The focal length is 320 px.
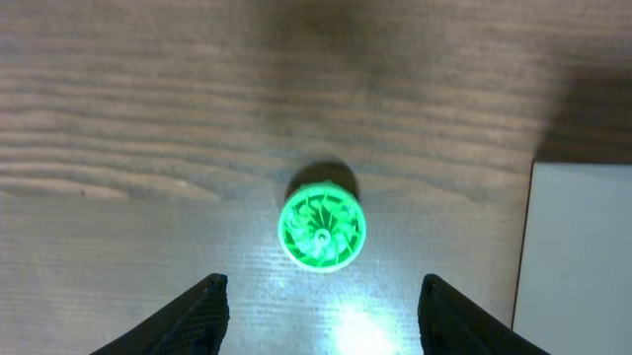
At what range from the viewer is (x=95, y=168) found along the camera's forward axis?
0.663 ft

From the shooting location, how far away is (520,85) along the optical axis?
195 millimetres

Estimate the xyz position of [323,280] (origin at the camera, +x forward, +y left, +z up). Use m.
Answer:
(0.213, -0.003, -0.068)

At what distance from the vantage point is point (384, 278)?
21.3 centimetres

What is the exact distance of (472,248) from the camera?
0.690 feet

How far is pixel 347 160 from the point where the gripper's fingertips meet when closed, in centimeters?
11.7

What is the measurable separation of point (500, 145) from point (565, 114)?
44 mm

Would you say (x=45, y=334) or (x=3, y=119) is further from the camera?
(x=45, y=334)

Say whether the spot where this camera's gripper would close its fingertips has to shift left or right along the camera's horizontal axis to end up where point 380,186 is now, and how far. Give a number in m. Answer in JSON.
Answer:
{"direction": "right", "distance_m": 0.040}

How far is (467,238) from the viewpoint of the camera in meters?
0.209

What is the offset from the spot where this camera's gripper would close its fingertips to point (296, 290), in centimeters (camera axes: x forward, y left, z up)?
(11.9, 1.4, -4.2)

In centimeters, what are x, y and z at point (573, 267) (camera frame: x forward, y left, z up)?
(16.7, -13.4, -4.7)

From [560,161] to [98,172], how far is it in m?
0.294

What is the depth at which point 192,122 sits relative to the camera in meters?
0.198

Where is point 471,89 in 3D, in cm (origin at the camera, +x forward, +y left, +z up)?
(19.6, -9.4, 5.5)

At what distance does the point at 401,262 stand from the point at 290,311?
0.081m

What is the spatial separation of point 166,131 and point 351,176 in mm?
119

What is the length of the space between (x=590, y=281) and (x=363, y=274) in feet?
0.389

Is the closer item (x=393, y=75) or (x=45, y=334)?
(x=393, y=75)

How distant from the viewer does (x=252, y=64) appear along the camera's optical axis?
193 millimetres

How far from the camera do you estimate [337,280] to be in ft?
0.700

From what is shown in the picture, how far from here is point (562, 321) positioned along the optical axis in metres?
0.172

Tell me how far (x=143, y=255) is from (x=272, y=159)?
0.353 ft

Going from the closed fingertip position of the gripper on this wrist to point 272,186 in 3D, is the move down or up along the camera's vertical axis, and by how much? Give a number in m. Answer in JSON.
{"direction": "up", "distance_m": 0.028}
